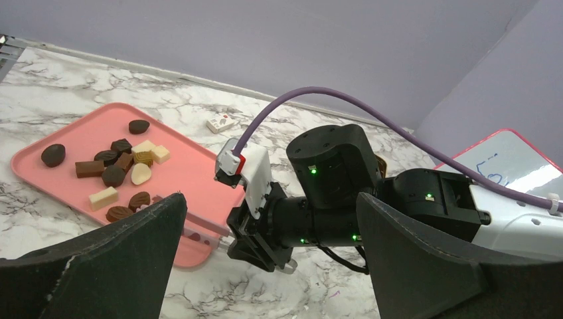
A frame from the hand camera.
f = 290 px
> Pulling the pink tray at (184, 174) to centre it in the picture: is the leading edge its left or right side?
right
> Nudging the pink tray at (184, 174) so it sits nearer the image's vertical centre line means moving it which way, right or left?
right
